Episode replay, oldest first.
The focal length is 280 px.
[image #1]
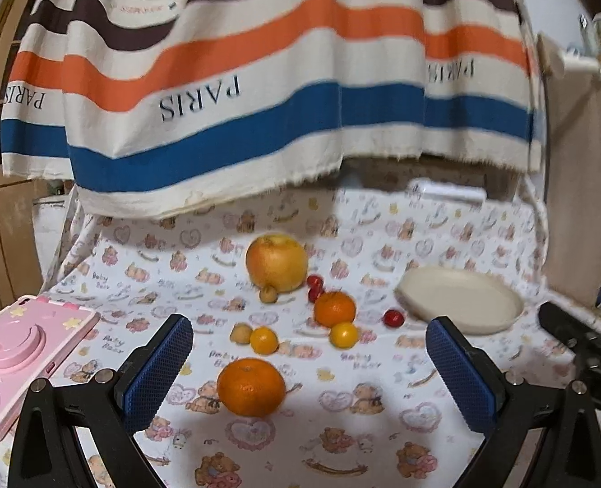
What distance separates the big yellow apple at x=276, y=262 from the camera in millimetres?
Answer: 362
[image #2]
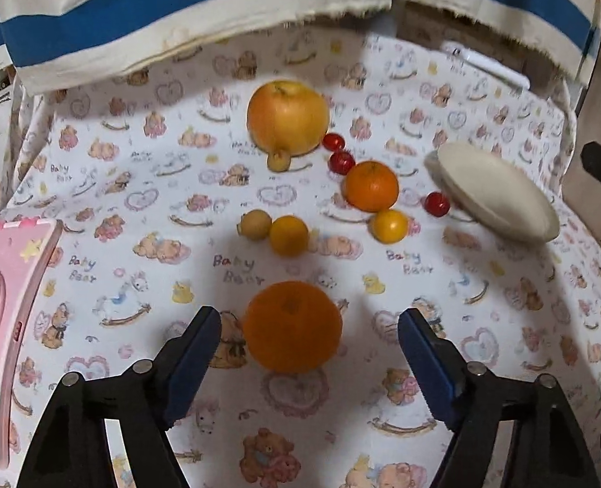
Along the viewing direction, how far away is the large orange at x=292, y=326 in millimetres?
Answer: 124
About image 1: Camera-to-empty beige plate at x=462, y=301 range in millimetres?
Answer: 357
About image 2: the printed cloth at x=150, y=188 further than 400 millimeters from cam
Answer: No.
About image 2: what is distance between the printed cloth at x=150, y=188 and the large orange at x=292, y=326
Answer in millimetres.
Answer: 209
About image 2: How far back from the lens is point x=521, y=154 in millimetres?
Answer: 373
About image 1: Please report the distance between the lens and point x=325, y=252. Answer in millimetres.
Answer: 451
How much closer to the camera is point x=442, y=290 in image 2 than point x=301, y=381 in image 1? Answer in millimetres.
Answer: 34
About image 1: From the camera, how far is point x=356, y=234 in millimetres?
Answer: 446
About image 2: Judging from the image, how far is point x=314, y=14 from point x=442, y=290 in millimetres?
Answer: 250
